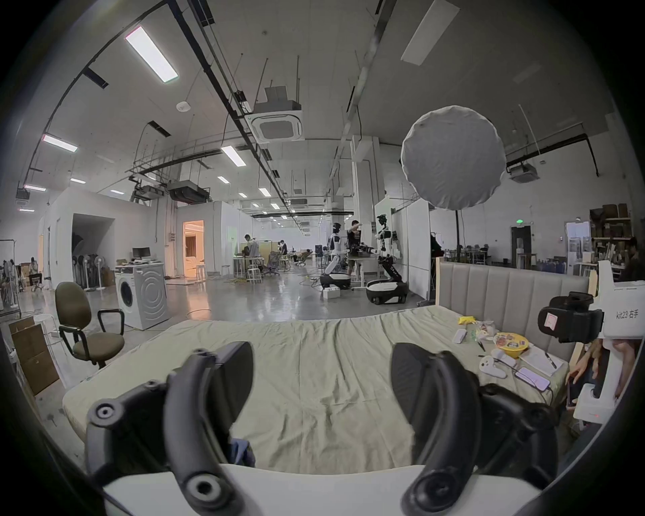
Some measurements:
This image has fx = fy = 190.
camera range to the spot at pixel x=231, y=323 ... 1.15 m
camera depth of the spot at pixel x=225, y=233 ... 6.61 m
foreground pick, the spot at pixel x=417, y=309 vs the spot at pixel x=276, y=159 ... the spot at pixel x=417, y=309
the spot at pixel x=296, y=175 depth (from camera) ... 7.87 m
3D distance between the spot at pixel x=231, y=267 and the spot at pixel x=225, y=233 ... 1.32 m
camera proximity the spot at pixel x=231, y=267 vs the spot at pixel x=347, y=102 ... the spot at pixel x=347, y=102
